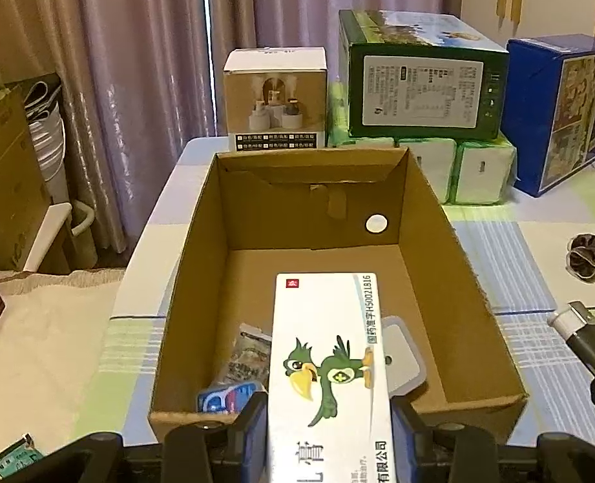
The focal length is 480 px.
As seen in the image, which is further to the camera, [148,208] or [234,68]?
[148,208]

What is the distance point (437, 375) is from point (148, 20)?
1.554m

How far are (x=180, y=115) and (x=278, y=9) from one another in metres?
0.514

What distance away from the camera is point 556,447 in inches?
3.13

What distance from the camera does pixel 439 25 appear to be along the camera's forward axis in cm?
65.9

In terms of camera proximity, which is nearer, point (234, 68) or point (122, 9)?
point (234, 68)

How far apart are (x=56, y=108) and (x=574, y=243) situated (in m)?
1.555

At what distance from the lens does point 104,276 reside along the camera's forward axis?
39.74 inches

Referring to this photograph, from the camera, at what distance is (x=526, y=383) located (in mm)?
412

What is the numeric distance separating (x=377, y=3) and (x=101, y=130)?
1.081 meters

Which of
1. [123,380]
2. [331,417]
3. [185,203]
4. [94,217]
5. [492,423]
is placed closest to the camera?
[331,417]

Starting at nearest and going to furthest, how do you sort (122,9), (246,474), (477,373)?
(246,474), (477,373), (122,9)

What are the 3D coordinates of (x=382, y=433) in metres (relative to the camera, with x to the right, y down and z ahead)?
(0.025, 0.058, 0.136)

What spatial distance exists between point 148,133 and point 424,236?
1.482 meters

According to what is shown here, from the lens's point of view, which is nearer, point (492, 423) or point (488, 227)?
point (492, 423)

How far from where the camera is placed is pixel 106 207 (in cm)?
180.3

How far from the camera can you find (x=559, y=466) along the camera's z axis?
0.236 feet

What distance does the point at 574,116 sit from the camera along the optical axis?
65.4cm

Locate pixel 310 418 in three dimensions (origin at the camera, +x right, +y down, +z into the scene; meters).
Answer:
(0.004, 0.054, 0.141)

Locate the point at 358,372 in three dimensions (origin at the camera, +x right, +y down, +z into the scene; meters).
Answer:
(0.020, 0.042, 0.152)

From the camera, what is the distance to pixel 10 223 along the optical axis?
3.641ft

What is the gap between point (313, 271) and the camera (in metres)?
0.558

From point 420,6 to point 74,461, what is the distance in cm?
171.0
